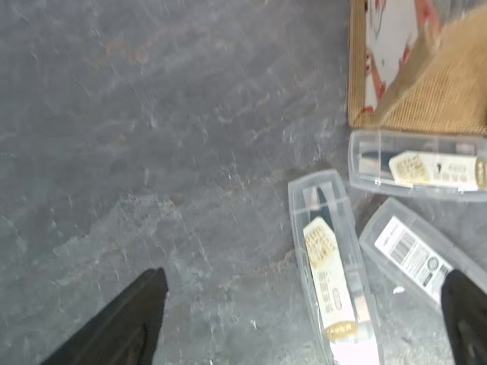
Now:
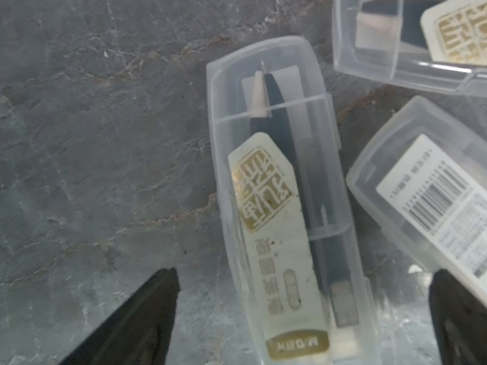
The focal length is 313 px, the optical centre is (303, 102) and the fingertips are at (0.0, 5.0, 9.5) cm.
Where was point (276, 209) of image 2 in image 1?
[327, 256]
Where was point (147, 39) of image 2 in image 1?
[252, 168]
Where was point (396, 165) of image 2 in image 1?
[383, 231]
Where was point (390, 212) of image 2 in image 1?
[382, 255]
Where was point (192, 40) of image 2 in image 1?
[276, 169]
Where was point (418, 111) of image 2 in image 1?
[391, 204]
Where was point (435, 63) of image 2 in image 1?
[396, 182]
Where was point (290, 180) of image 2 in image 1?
[333, 241]
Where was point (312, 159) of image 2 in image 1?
[342, 230]
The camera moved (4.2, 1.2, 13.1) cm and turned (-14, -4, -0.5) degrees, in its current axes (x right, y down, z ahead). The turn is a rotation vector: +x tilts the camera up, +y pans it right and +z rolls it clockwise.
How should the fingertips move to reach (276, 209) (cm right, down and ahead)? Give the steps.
In image 1: (327, 256)
Lens distortion: small
Corrected for the turn = (327, 256) rotated by (14, 4, 0.5) degrees = (345, 171)
Shift in x = 345 - 276 = 69 px
Pixels from centre = 345 - 303 = 42 px
Depth = (focal length * move right - pixels from centre * move ahead) / shift = (313 * 4.2 - 42 * 13.1) / 69 = (1314.6 - 550.2) / 69 = 764.4 / 69 = 11.1 cm
Right of the camera: about -1.0 cm
Down from the camera: about 3.5 cm
Offset = (right, down, depth) - fingertips = (-1.0, 3.5, 11.1) - (0.0, 5.0, 9.5) = (-1.0, -1.5, 1.6) cm
Between the fingers? no
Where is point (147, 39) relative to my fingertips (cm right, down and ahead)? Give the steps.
In image 1: (252, 168)
Lens distortion: small
Corrected for the turn = (252, 168) rotated by (14, 4, 0.5) degrees = (275, 90)
Shift in x = 275 - 147 = 128 px
Pixels from centre = 275 - 303 = -28 px
Depth = (focal length * move right - pixels from centre * move ahead) / shift = (313 * 4.2 - (-28) * 13.1) / 128 = (1314.6 - (-366.8)) / 128 = 1681.4 / 128 = 13.1 cm
Right of the camera = (x - centre x) * depth / focal length = (147 - 303) * 13.1 / 313 = -6.5 cm
Down from the camera = (y - centre y) * depth / focal length = (39 - 102) * 13.1 / 313 = -2.6 cm
Offset = (right, down, depth) - fingertips = (-6.5, -2.6, 13.1) - (0.0, 5.0, 9.5) = (-6.5, -7.6, 3.6) cm
Between the fingers? no
